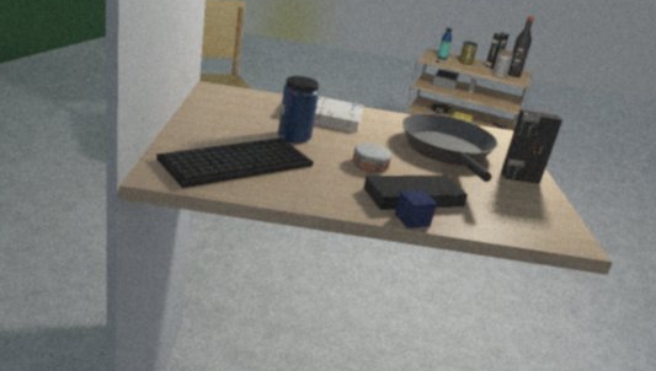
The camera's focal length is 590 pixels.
Query: From the camera's point of view, is the jar at (298, 108) or the cube at (415, 209) farther away? Reply in plain English.
Result: I think the jar.
Query: how far away is the keyboard at (232, 161) from the camera in this shot
(in cm) Reply in plain English.
Result: About 120 cm.
Query: Give me the depth of the spot at (161, 63). (in cm) Reply in plain English.
Result: 122 cm from the camera.
Query: Work out how far the spot at (475, 132) is from the camera's viewpoint. (in cm) Reply in plain English.
Result: It's roughly 154 cm from the lens.
Query: Along the viewing direction, how far away is the spot at (368, 179) in cm? Reply in plain English.
Result: 119 cm or so.
Query: What's the camera depth reading for the spot at (260, 151) in cm? Reply in plain English.
Result: It's 126 cm away.
Query: How far is the spot at (332, 144) from where the picture was taken in cm? Reply in plain English.
Result: Roughly 140 cm.
Query: Tell me the distance from the viewpoint to the spot at (319, 139). (in cm) Reply in plain English.
Result: It's roughly 141 cm from the lens.
